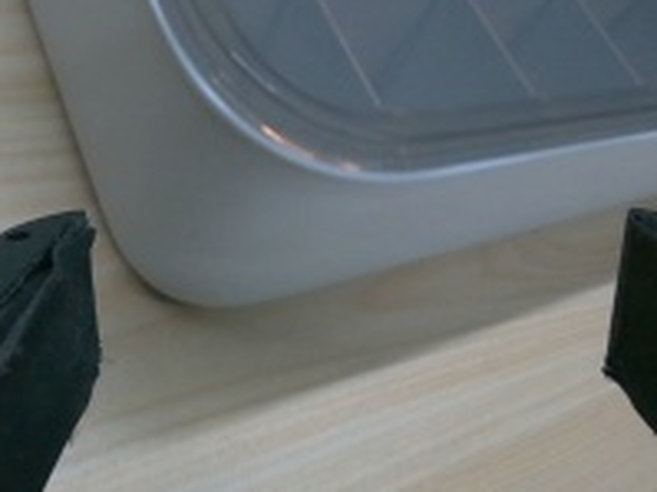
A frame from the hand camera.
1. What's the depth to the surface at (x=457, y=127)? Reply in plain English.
About 152 mm from the camera.
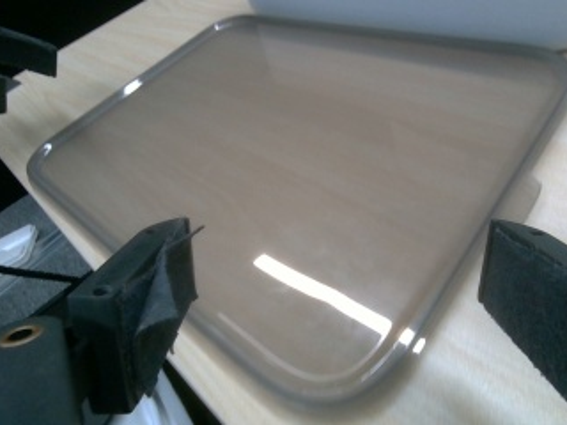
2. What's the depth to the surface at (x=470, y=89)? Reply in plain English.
About 221 mm from the camera.
